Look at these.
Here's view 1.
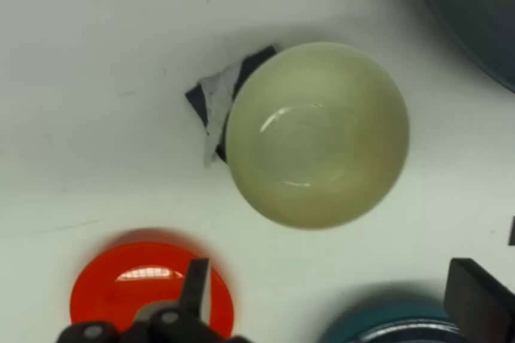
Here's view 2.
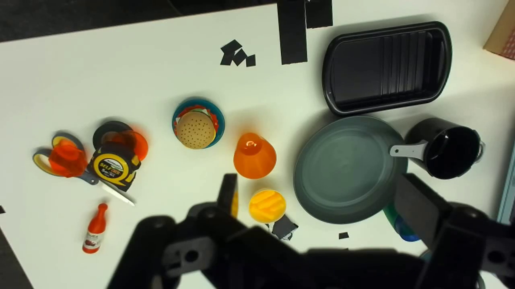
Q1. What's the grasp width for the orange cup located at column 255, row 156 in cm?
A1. approximately 8.0 centimeters

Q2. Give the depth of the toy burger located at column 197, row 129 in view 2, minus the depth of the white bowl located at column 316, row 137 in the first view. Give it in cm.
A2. 29.3 centimeters

